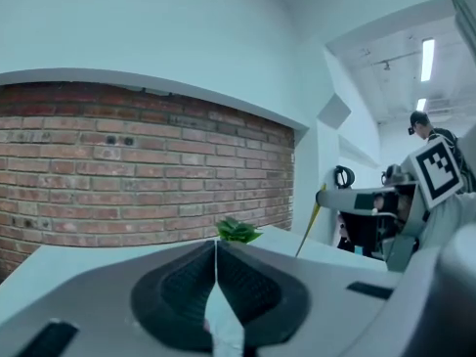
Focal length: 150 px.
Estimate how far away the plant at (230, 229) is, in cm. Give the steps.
Real span ≈ 14.0 cm
Edge pixels: (216, 224), (255, 238)
Apparent span = √((255 - 216)² + (238 - 224)²) = 41 px
Distance = focal length · real span / apparent span = 150 · 14.0 / 41 = 51.2 cm
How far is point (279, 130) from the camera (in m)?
0.96
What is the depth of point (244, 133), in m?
0.82
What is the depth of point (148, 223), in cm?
56.6
